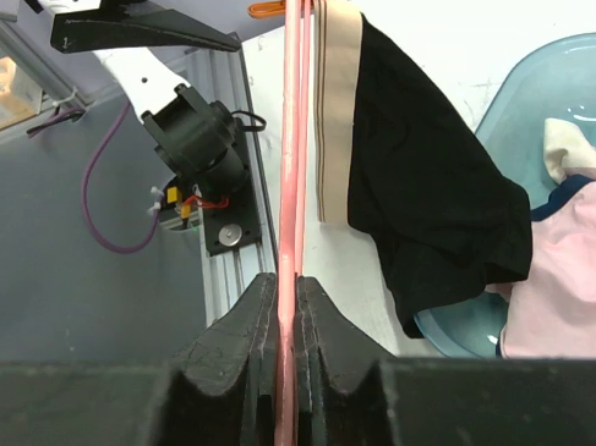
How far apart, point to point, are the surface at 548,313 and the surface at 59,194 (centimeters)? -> about 65.7 centimeters
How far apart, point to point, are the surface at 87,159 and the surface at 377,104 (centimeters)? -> about 52.3 centimeters
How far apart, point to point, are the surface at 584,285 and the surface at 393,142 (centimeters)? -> about 18.6 centimeters
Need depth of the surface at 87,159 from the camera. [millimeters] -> about 732 millimeters
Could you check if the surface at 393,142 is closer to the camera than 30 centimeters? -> no
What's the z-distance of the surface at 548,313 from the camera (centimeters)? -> about 39.5 centimeters
